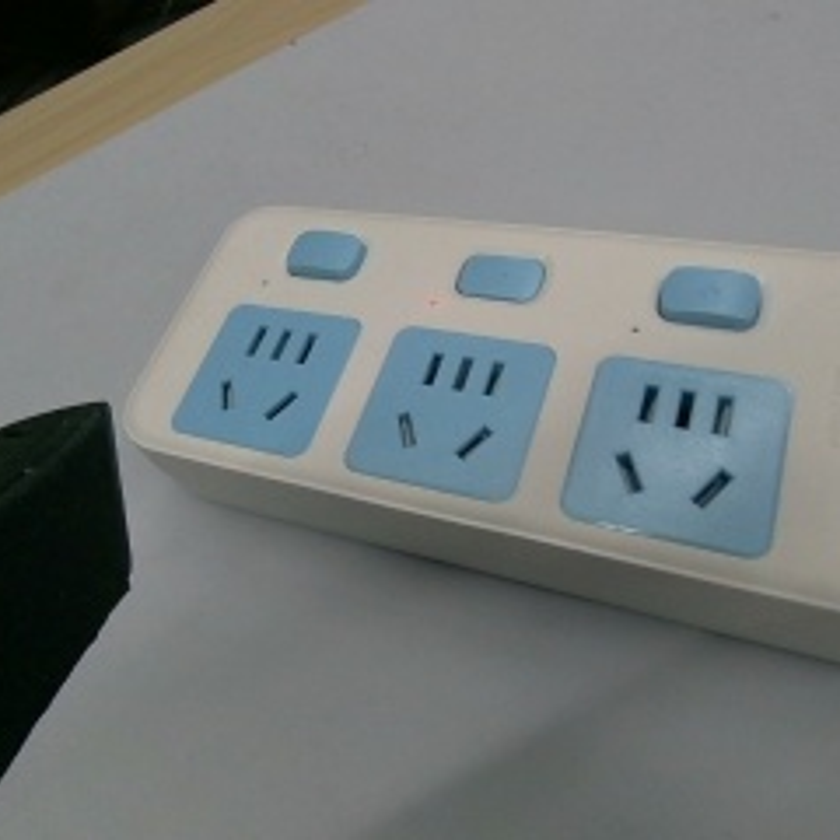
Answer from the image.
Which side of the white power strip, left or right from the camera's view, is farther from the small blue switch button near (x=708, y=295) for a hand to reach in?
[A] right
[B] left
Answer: B
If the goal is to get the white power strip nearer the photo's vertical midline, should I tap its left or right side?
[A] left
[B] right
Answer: B
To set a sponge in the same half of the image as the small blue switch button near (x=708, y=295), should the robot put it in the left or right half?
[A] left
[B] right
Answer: B
